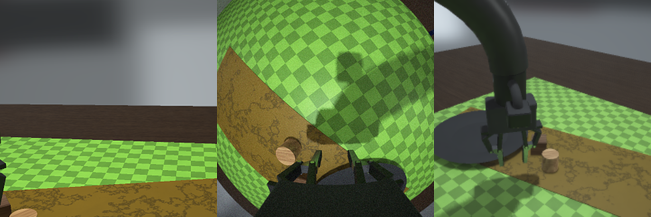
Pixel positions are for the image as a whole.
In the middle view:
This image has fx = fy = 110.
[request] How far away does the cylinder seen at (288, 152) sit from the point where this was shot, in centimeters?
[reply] 14.9
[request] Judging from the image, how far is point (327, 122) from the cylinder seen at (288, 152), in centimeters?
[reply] 7.9
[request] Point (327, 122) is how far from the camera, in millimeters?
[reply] 176
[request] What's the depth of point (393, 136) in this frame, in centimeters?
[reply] 16.9
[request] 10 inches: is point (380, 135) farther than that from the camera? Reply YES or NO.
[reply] NO
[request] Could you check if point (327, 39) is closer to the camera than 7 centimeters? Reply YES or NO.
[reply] NO
